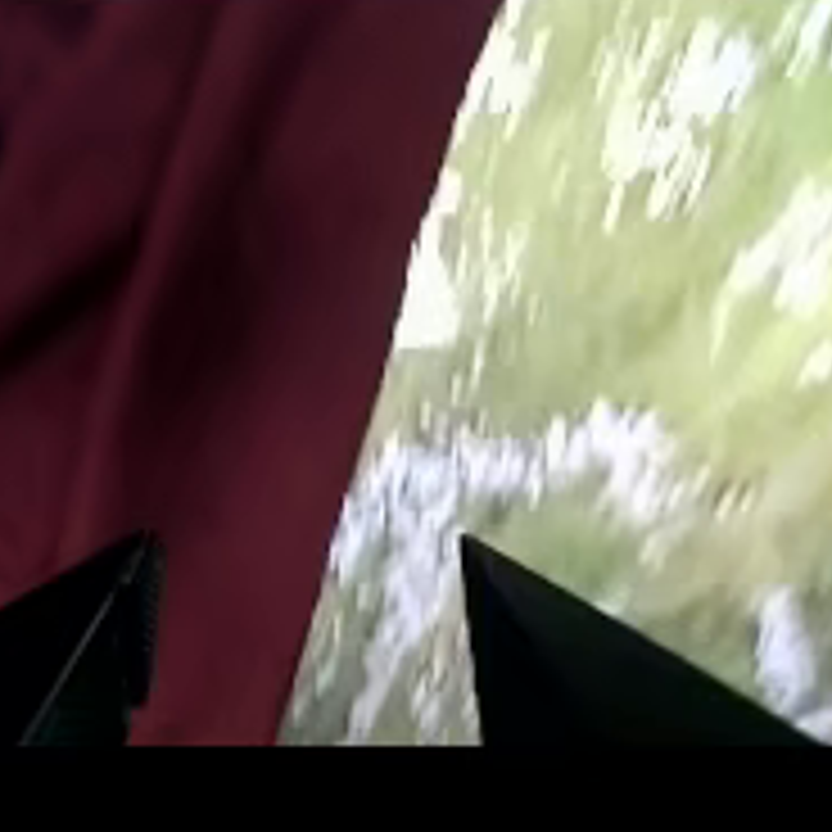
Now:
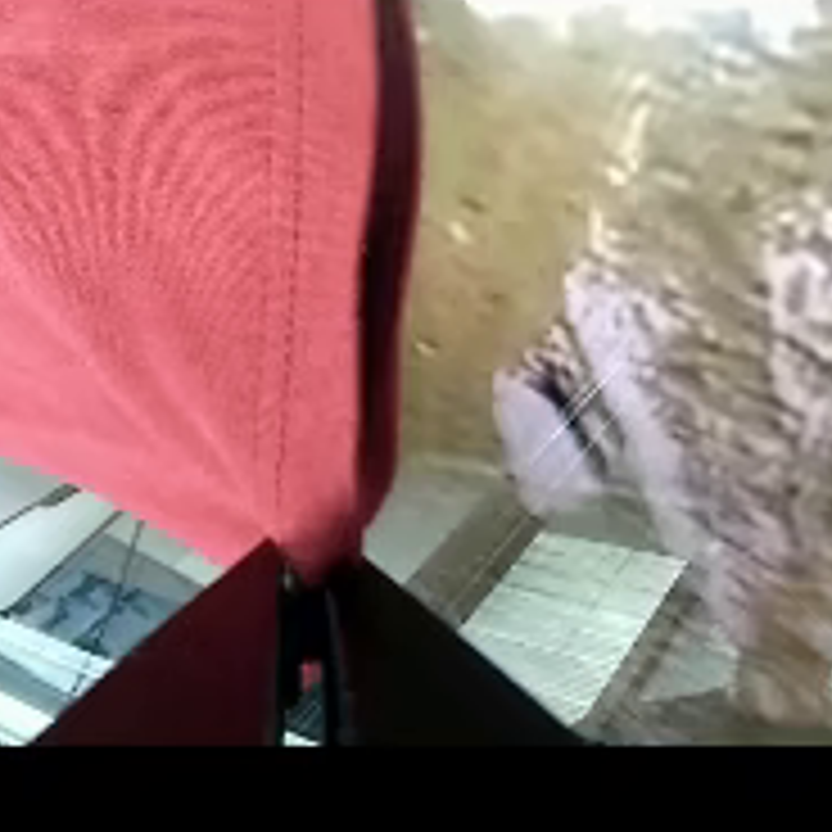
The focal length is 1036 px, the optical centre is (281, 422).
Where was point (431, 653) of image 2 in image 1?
on the gripper
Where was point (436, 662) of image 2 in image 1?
on the gripper
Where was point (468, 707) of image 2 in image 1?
on the gripper
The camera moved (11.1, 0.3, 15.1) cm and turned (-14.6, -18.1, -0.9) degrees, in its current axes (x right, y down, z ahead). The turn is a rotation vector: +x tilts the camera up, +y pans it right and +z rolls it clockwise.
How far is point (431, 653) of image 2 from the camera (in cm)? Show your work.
Same point in image 1: it moves with the camera, so can't triangulate
Estimated depth ≈ 14.6 cm
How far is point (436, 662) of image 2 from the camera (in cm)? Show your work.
Same point in image 1: it moves with the camera, so can't triangulate
Estimated depth ≈ 14.3 cm
